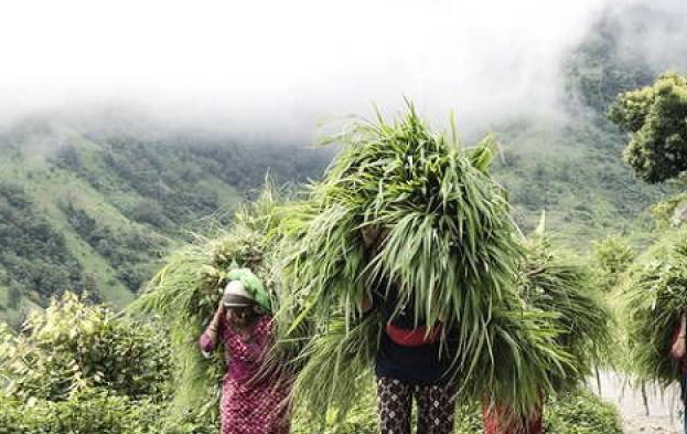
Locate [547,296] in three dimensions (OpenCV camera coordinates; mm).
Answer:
(1918, 745, 9803)

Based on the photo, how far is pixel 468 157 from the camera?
763 cm

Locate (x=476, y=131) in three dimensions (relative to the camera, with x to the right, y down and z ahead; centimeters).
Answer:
(102, -65, 805)

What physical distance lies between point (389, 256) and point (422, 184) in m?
0.62

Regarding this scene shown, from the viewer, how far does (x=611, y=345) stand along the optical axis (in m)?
10.2

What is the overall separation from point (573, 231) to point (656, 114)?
152 feet

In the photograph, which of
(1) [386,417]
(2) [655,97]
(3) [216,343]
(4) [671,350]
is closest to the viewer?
(1) [386,417]

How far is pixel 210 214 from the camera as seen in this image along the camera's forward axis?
9.22 metres

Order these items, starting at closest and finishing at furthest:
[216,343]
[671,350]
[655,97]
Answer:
[216,343] < [671,350] < [655,97]

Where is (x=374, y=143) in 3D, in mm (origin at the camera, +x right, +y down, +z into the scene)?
(222, -527, 7547)

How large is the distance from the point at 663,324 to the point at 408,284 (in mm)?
5374

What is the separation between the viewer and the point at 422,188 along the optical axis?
7195 mm

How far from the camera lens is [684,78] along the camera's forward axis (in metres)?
59.6

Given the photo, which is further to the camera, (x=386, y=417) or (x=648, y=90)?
(x=648, y=90)

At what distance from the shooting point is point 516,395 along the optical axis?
296 inches

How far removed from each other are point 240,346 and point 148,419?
6.95 ft

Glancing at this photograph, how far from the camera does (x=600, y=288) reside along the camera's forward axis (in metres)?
10.3

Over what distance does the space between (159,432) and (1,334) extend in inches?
106

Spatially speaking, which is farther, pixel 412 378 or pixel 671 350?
pixel 671 350

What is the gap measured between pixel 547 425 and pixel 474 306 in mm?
7916

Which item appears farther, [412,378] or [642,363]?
[642,363]

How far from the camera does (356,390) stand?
25.4 ft

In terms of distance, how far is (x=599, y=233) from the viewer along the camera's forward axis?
1459cm
